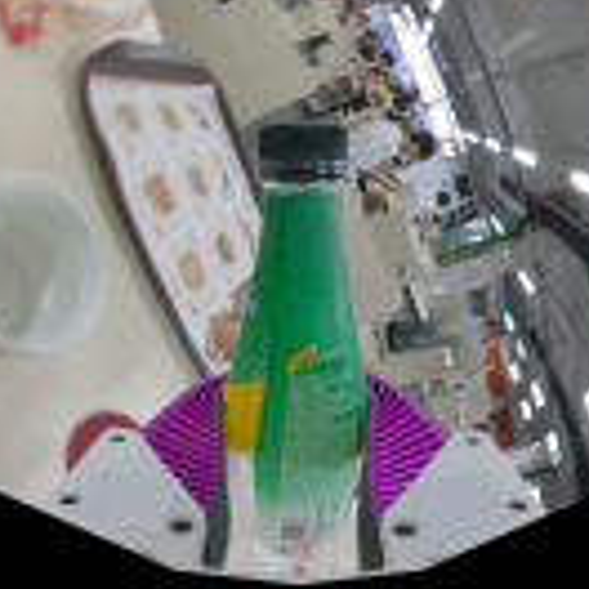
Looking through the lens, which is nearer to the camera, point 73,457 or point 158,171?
point 73,457

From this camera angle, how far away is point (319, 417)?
0.110 m

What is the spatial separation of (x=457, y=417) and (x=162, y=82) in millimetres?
4296

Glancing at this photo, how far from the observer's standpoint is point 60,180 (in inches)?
10.18

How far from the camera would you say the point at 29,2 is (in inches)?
8.03

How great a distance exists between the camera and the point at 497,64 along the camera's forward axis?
476.7 centimetres

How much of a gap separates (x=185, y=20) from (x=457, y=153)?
6.785 m

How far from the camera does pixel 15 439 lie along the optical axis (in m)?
0.180

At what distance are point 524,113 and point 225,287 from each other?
6.360 metres

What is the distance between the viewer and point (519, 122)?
4963 millimetres

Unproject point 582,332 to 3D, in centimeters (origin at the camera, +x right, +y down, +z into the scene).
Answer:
(464.2, 84.2, 504.6)

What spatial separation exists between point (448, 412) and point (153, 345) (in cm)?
436.6

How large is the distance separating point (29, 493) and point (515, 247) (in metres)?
6.803

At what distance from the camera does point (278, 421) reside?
0.358ft

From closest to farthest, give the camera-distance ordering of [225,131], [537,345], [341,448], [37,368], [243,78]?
[341,448]
[37,368]
[225,131]
[243,78]
[537,345]

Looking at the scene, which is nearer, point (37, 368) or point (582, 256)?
point (37, 368)

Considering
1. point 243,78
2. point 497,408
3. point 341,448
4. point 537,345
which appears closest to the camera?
point 341,448

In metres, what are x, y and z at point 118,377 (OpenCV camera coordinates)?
(-0.137, 0.069, 0.280)

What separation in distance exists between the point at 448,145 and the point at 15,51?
23.315 feet

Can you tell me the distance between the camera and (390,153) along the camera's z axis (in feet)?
7.210

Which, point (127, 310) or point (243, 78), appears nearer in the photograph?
point (127, 310)

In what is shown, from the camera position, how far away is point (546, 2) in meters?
2.683

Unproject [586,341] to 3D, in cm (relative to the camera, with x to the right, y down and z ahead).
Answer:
(465.0, 98.5, 492.2)
